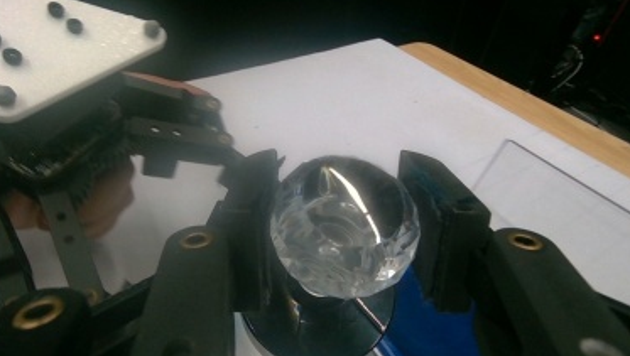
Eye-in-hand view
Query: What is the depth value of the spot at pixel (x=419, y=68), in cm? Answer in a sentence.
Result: In camera coordinates, the spot at pixel (x=419, y=68) has a depth of 49.3 cm.
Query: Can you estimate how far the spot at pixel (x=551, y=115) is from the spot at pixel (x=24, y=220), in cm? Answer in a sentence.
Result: The vector from the spot at pixel (x=24, y=220) to the spot at pixel (x=551, y=115) has a length of 52.0 cm.
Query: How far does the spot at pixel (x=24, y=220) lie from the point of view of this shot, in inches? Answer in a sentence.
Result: The spot at pixel (x=24, y=220) is at a depth of 5.9 in.
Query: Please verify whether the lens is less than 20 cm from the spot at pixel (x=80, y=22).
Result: yes
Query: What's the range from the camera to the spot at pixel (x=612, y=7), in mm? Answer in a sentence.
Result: Measured from the camera, the spot at pixel (x=612, y=7) is 1537 mm away.
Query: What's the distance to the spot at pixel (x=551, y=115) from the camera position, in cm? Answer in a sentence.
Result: The spot at pixel (x=551, y=115) appears at a camera distance of 45.3 cm.
